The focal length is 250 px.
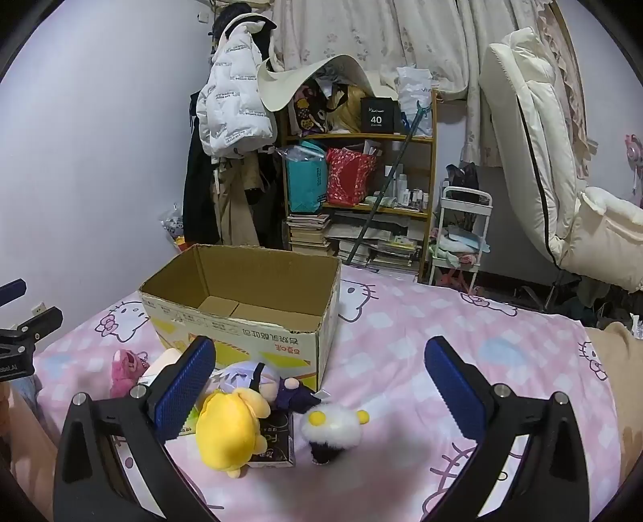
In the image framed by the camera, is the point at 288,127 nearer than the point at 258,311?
No

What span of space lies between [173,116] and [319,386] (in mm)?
1452

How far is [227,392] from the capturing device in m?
0.212

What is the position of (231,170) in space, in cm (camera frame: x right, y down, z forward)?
(-42.8, -46.6, 108.2)

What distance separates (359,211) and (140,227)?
3.665ft

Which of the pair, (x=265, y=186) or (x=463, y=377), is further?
(x=265, y=186)

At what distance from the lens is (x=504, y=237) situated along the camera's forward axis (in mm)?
1060

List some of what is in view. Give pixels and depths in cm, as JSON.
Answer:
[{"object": "yellow plush", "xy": [231, 426], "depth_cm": 16.4}, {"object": "dark carton", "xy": [277, 446], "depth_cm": 19.1}, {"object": "white fluffy toy", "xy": [334, 430], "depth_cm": 19.1}, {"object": "box", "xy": [241, 321], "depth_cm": 22.6}]

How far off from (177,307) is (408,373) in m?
0.292

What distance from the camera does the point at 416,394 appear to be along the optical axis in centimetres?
25.7

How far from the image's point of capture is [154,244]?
3.689ft

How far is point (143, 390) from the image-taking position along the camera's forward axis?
0.062 meters

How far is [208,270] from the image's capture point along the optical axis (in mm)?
395

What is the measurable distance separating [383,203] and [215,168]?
0.797 metres

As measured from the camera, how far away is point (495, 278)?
1.166 metres

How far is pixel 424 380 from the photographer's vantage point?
10.85 inches

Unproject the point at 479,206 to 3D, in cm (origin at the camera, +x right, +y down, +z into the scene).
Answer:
(55.4, -20.7, 71.9)

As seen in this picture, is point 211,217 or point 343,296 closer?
point 343,296
